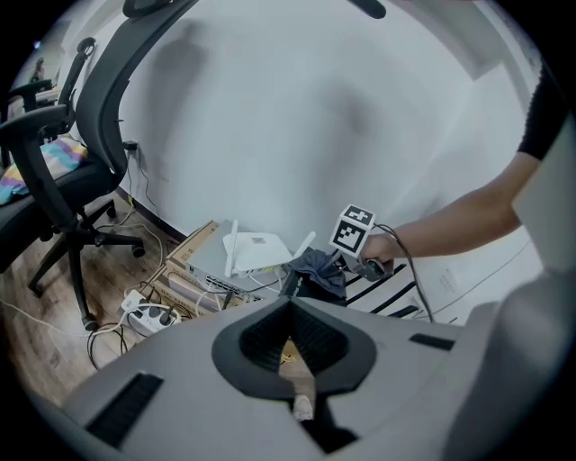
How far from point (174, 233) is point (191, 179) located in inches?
13.83

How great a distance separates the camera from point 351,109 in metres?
0.272

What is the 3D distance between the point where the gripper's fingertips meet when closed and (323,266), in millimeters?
243

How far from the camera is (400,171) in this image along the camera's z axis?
0.329 meters

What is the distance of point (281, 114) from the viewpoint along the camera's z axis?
12.15 inches

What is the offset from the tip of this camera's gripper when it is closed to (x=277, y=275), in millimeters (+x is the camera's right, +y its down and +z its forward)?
(-36, 66, 240)

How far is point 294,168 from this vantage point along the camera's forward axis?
385 millimetres

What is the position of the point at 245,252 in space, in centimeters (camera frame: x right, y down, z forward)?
(-10.4, 5.4, 31.8)

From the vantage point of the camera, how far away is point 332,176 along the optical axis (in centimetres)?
38.0

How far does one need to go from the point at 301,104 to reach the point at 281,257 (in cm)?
42.6

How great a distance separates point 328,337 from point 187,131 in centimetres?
62.1

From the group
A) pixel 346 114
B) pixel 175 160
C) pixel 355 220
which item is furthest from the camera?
pixel 175 160

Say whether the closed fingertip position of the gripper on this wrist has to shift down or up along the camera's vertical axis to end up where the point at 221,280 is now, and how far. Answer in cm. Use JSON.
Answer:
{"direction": "down", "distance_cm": 5.7}

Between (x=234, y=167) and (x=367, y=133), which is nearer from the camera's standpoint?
(x=367, y=133)

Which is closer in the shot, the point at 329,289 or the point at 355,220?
the point at 355,220

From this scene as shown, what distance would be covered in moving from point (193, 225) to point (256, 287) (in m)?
0.462

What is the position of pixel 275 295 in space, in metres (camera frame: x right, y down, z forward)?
(-0.029, 0.158, 0.306)

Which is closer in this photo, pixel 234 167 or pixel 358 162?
pixel 358 162

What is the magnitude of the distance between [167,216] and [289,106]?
27.90 inches

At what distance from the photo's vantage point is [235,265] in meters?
0.278

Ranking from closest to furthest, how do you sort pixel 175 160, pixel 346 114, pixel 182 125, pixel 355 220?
pixel 355 220, pixel 346 114, pixel 182 125, pixel 175 160

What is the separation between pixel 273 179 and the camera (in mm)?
411

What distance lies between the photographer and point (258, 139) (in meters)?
0.351

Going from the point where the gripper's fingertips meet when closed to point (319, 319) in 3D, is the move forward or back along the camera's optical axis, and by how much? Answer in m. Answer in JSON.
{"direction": "back", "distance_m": 0.039}

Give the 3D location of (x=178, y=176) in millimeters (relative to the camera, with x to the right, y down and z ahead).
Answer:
(-442, -216, 442)

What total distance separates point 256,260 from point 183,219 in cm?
48.6

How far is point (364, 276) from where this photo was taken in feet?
0.889
